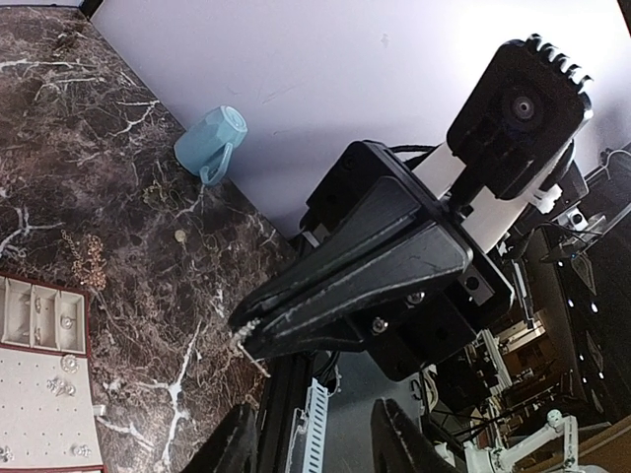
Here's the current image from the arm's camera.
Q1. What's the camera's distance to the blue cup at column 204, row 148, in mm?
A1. 507 mm.

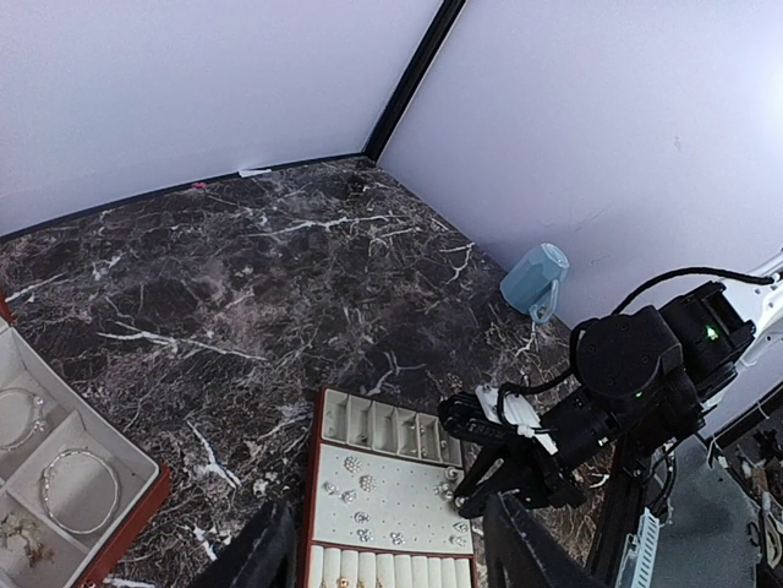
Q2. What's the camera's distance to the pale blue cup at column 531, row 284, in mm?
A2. 664 mm.

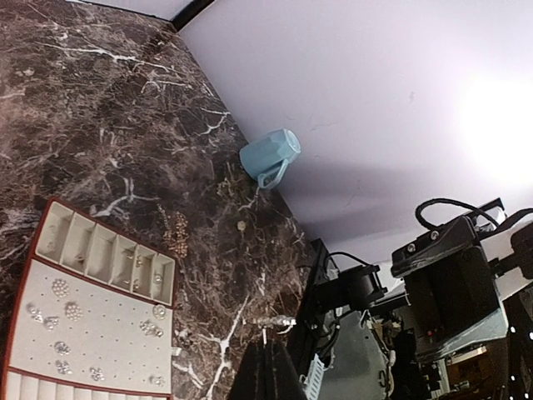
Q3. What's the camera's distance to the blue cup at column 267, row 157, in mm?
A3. 569 mm.

